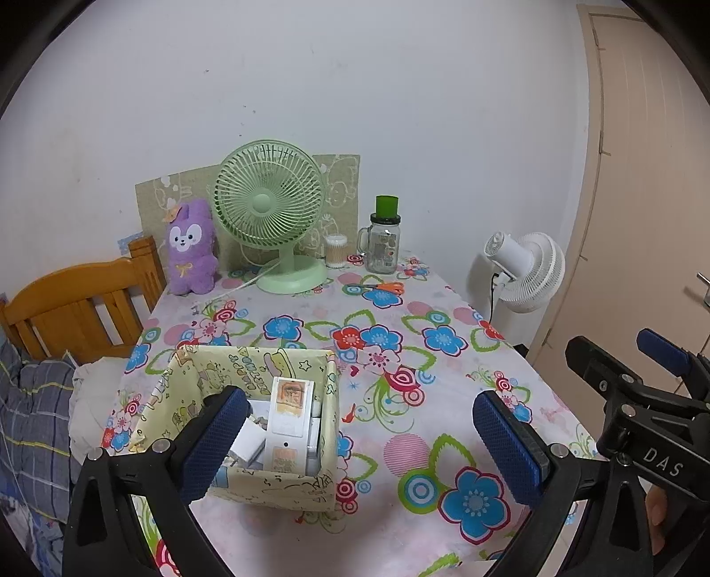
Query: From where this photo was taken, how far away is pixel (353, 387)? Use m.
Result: ~0.372 m
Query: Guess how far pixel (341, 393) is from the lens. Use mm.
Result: ~363 mm
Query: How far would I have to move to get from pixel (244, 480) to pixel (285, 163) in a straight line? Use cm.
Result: ~44.2 cm
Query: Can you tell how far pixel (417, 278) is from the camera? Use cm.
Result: ~65.5 cm
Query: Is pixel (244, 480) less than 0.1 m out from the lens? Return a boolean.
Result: false
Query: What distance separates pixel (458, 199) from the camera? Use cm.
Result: ~76.3 cm
